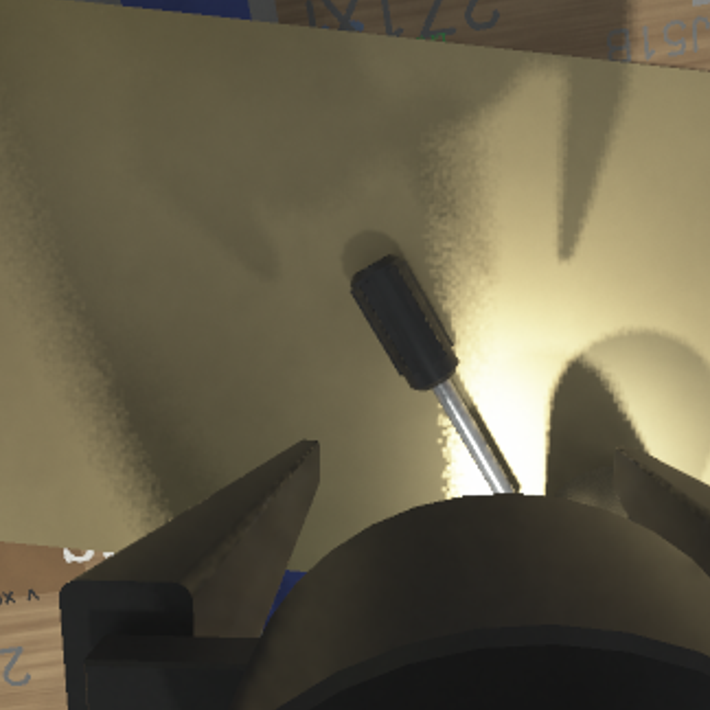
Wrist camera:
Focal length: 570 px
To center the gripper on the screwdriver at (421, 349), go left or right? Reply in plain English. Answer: Left, judging by the image.
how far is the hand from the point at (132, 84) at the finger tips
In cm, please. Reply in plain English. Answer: About 20.7 centimetres.
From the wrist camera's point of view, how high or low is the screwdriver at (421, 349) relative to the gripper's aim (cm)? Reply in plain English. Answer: 2.2 centimetres up.
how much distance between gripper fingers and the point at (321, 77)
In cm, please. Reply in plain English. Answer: About 16.8 centimetres straight-line.
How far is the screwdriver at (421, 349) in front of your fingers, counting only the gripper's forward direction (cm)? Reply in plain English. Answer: Still 6.7 centimetres.
